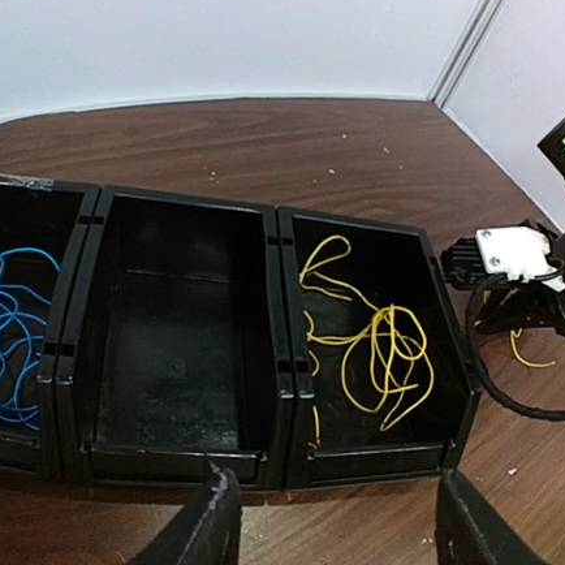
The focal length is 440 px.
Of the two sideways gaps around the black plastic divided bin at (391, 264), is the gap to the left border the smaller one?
No
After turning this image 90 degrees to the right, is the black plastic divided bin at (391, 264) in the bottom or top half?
Bottom
